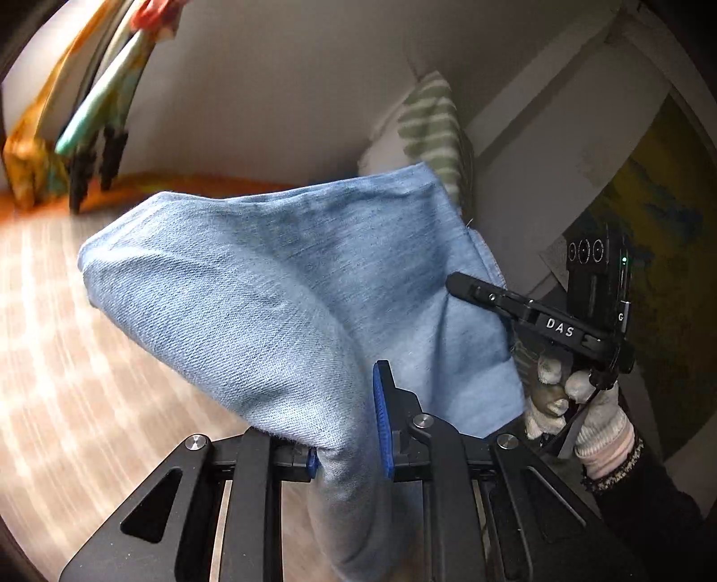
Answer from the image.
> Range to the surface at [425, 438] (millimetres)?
It's 74 millimetres away.
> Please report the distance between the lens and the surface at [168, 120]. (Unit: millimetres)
Around 215 millimetres.
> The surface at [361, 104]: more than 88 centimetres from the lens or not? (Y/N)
N
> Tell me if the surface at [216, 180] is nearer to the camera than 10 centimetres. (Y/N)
N
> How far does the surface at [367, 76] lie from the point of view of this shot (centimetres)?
That's 35.2 centimetres.
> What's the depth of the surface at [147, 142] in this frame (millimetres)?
The surface at [147, 142] sits about 215 millimetres away.
